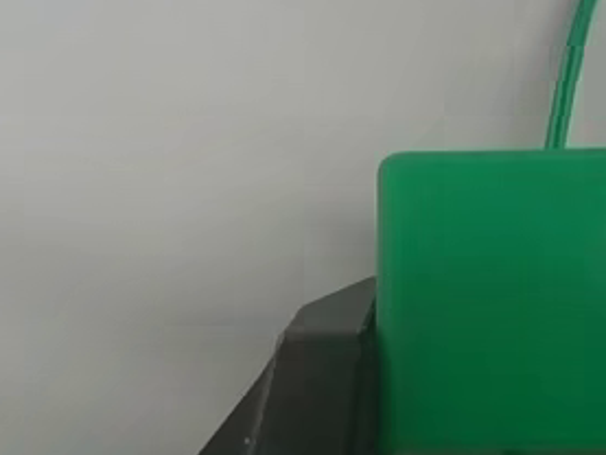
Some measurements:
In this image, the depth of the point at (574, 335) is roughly 2.9 in.
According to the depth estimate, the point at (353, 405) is 2.7 in from the camera.
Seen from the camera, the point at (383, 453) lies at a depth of 3.0 in.
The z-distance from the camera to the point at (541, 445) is 2.8 in.
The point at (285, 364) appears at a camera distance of 2.9 in.
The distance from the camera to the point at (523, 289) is 2.9 in.
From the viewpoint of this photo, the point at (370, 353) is 3.0 in away.
